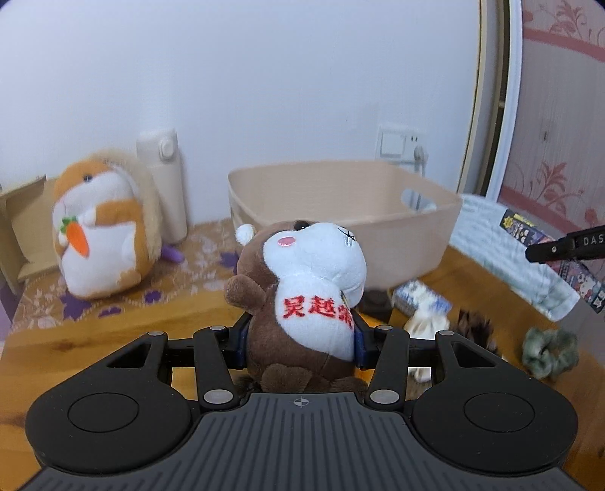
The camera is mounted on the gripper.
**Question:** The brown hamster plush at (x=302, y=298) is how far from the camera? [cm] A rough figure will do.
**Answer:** 11 cm

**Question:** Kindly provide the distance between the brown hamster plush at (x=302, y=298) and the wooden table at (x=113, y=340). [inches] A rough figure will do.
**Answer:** 10 in

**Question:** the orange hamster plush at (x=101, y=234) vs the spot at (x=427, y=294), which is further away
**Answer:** the spot at (x=427, y=294)

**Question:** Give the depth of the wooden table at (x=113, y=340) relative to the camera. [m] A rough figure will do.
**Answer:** 0.25 m

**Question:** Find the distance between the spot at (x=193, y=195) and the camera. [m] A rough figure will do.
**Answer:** 0.46 m

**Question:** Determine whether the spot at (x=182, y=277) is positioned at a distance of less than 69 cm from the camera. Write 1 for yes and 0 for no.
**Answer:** 1

